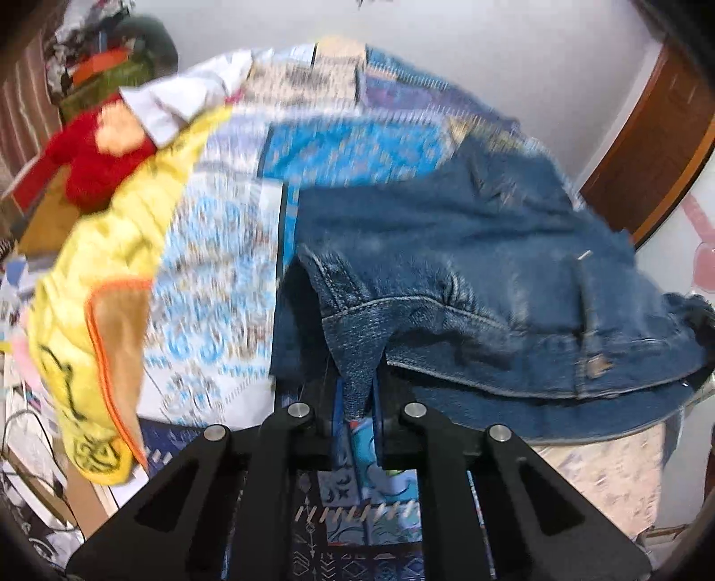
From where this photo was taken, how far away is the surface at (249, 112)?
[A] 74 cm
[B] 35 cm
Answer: [B]
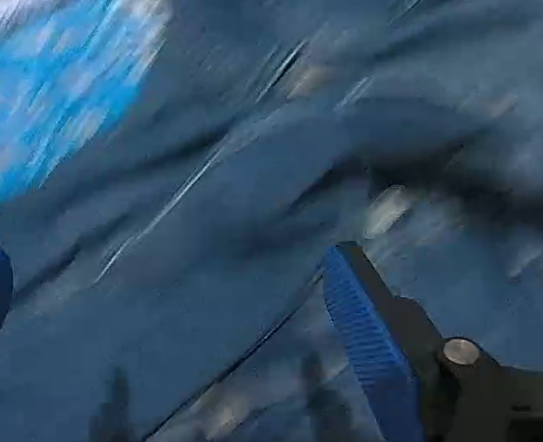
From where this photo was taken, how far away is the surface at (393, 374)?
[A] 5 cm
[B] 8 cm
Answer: [B]
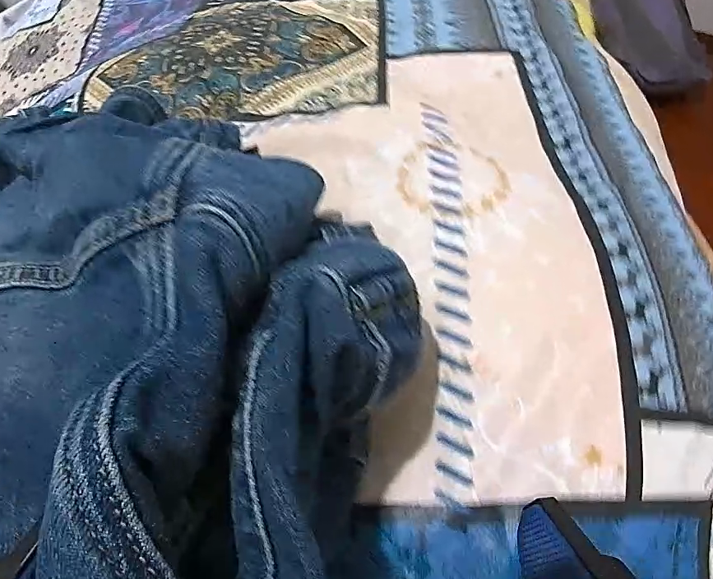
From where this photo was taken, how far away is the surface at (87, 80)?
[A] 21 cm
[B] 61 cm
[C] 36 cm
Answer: [C]
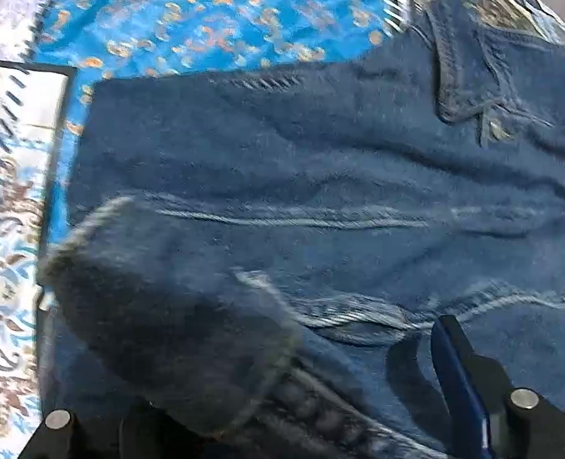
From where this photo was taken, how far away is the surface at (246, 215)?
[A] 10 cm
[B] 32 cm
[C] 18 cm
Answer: [C]
